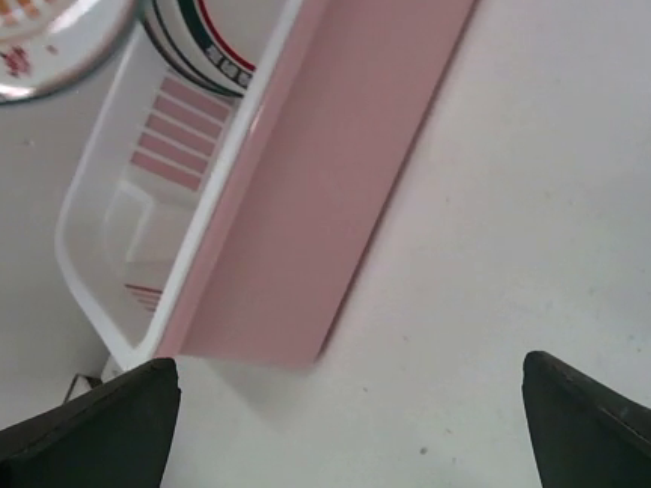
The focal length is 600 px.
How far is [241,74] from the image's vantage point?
0.485m

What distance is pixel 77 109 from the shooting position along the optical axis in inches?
29.88

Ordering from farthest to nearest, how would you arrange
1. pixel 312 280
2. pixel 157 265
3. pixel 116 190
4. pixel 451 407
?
pixel 116 190, pixel 157 265, pixel 312 280, pixel 451 407

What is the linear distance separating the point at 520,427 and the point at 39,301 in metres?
0.674

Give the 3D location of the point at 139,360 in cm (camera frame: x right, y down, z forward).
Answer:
(-11.2, 7.1, 36.4)

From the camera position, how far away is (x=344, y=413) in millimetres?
428

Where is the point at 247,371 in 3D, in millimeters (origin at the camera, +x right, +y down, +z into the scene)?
(-70, 117, 543)

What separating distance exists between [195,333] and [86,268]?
0.202 metres

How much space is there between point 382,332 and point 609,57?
0.230 metres

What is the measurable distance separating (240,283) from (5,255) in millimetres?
498

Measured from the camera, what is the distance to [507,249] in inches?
14.37

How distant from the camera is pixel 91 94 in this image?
76.3 centimetres

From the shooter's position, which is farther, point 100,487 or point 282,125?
point 282,125

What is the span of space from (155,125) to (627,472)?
0.599 meters

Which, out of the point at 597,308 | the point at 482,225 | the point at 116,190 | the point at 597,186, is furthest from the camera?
the point at 116,190

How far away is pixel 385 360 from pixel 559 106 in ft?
0.668

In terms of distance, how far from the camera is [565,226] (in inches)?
13.30

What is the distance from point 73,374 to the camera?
84.1 cm

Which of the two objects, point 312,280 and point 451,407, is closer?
point 451,407

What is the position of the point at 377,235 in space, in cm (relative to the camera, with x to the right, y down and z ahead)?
(4.1, -0.6, 46.3)

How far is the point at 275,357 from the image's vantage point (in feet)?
1.420

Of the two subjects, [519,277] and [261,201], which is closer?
[519,277]

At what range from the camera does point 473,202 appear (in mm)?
399
